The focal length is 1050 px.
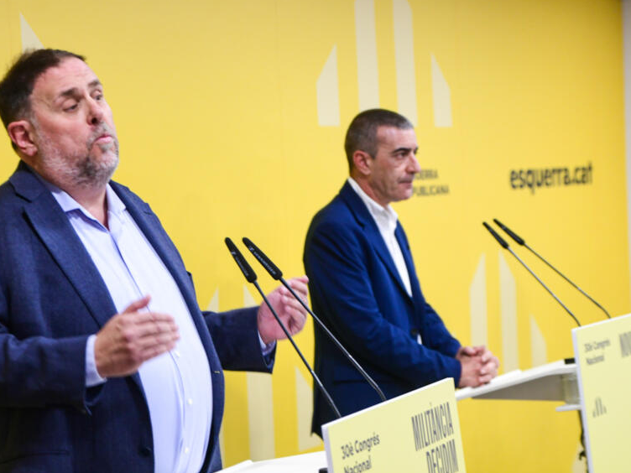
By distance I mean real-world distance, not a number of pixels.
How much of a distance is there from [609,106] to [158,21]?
344cm

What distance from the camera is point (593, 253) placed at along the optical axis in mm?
5859

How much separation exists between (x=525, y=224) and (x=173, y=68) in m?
2.39

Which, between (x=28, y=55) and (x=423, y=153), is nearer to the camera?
(x=28, y=55)

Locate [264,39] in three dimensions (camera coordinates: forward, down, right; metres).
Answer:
(3.85, -0.72, -0.19)

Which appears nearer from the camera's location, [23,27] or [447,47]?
[23,27]

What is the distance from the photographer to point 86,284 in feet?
7.00

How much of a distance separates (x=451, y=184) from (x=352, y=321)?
1805mm

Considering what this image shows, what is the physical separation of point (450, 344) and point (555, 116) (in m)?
2.50

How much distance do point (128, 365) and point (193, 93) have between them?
72.9 inches

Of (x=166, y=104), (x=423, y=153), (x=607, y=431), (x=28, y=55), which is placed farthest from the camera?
(x=423, y=153)

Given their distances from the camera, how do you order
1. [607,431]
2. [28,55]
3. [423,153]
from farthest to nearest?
[423,153] > [607,431] > [28,55]

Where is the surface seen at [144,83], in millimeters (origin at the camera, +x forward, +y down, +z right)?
(3414, -496, -553)

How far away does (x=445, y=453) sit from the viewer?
7.25 ft

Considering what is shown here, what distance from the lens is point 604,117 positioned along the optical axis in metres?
6.03

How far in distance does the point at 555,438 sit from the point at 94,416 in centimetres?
389

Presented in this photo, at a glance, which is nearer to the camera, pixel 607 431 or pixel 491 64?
pixel 607 431

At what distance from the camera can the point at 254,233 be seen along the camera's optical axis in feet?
12.5

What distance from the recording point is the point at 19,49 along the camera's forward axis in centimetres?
305

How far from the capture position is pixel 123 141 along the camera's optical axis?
132 inches

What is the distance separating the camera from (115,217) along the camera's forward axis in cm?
236

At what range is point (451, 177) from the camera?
478 cm

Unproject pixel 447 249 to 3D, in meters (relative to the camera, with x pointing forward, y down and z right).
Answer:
(4.72, 0.06, 0.59)
